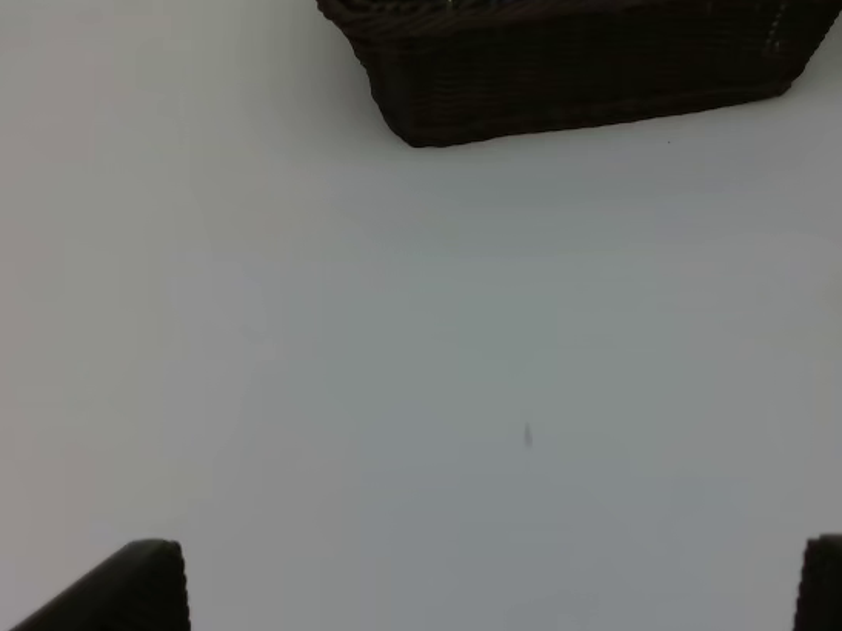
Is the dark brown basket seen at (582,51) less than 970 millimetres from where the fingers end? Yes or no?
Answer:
yes
